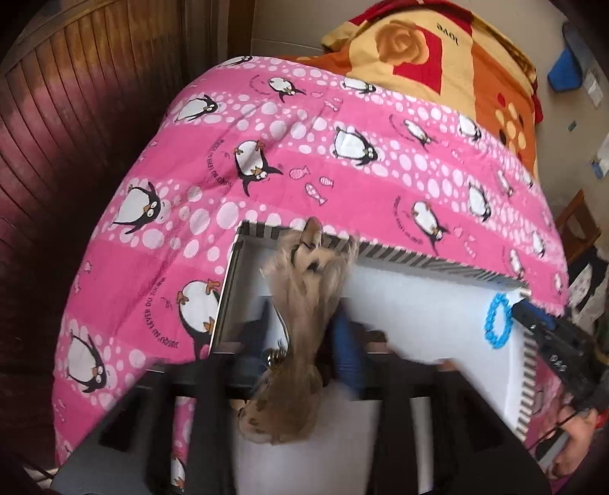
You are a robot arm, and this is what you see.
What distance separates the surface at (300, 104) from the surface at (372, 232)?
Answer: around 17.8 cm
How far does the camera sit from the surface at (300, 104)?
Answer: around 24.8 cm
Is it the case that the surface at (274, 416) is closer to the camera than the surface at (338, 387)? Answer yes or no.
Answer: yes
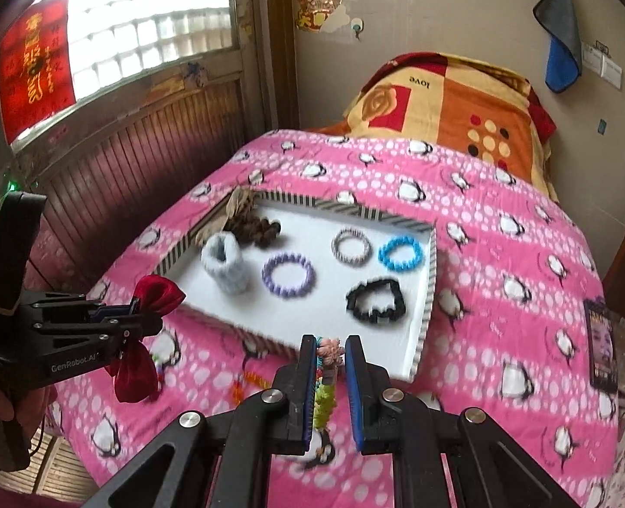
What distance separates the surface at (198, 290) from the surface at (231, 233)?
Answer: around 9.3 cm
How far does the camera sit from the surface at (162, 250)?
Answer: around 39.2 cm
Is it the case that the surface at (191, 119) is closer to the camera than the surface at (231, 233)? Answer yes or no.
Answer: no
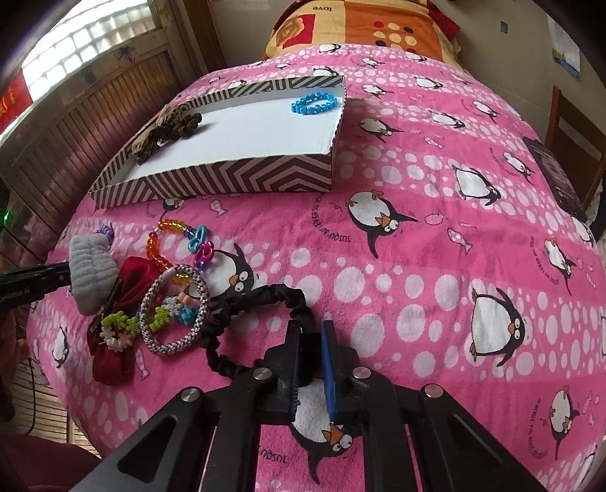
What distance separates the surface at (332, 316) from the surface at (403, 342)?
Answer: around 4.3 cm
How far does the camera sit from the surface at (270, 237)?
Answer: around 16.4 cm
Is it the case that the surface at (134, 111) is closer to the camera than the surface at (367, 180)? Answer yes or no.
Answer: no
